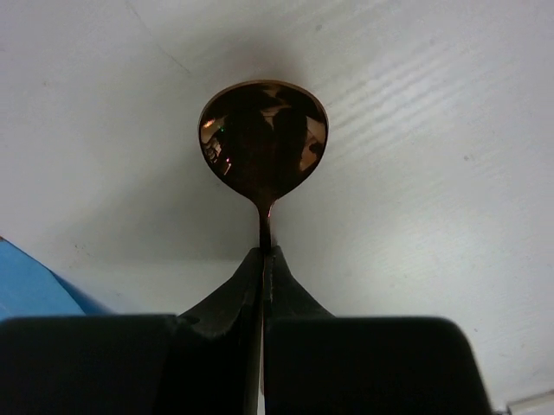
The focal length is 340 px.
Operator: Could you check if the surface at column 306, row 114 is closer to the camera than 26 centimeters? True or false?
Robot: true
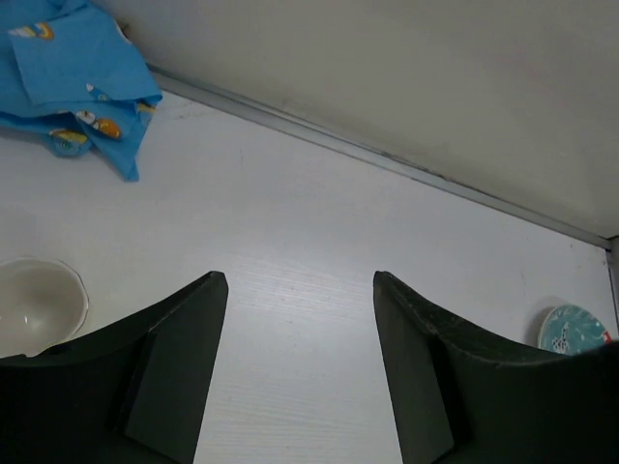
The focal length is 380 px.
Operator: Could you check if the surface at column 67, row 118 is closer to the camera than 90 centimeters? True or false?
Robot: true
